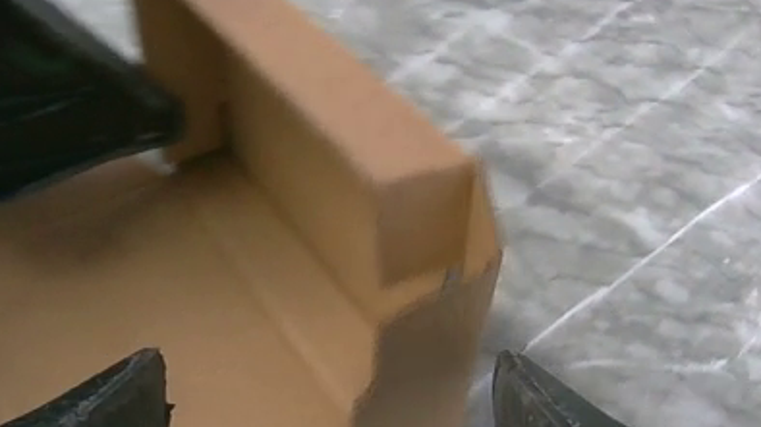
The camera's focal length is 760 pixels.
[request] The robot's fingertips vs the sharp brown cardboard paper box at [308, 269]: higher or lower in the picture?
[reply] Lower
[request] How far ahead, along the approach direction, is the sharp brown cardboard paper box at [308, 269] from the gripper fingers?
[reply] 76 millimeters
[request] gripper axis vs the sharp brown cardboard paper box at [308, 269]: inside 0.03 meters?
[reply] No
